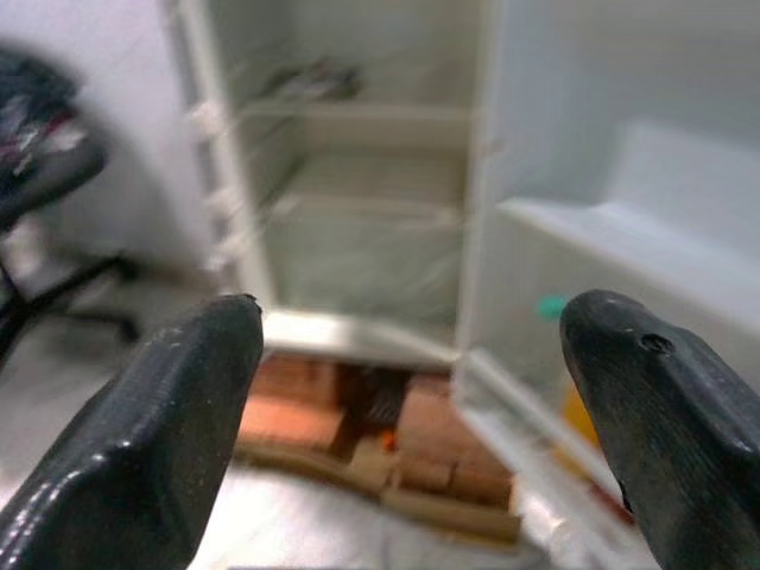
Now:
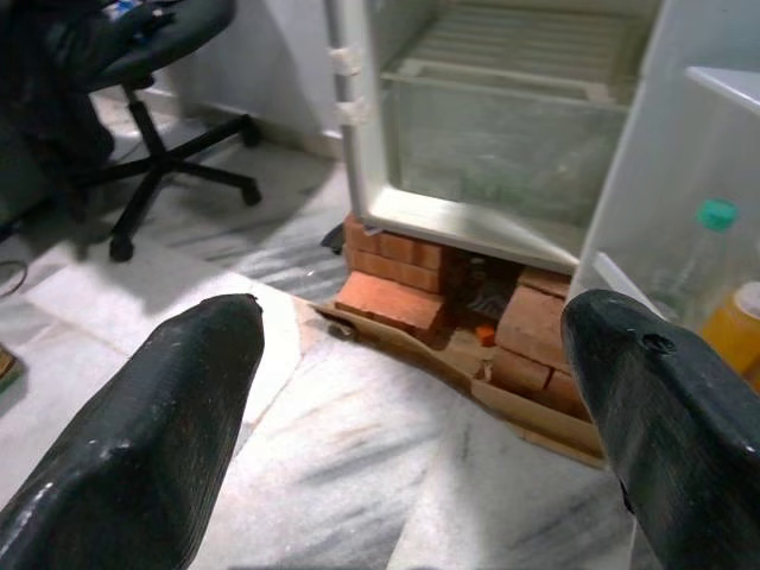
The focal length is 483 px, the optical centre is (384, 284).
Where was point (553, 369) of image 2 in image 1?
[455, 466]
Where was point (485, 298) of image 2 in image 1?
[380, 406]
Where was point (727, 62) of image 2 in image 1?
[532, 193]
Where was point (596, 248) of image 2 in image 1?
[472, 343]
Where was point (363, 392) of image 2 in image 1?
[273, 525]
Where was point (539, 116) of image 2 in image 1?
[404, 237]
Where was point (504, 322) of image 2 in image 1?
[402, 426]
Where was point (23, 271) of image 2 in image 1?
out of view
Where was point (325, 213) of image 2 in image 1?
hidden
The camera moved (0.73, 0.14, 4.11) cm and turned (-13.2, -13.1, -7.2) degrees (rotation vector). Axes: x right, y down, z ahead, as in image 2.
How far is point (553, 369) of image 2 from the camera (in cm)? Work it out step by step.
Match in image 1: (455, 466)
Lens distortion: small
Corrected for the turn = (455, 466) rotated by (13.2, 13.1, 7.2) degrees = (549, 368)
Disparity in x = 549 − 553 = -4 px, too small to triangulate
Estimated depth ≈ 73.7 cm
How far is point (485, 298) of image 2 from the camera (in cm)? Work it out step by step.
Match in image 1: (380, 406)
Lens distortion: small
Corrected for the turn = (380, 406) rotated by (13.2, 13.1, 7.2) degrees = (482, 299)
Disparity in x = 482 − 485 = -3 px, too small to triangulate
Estimated depth ≈ 98.2 cm
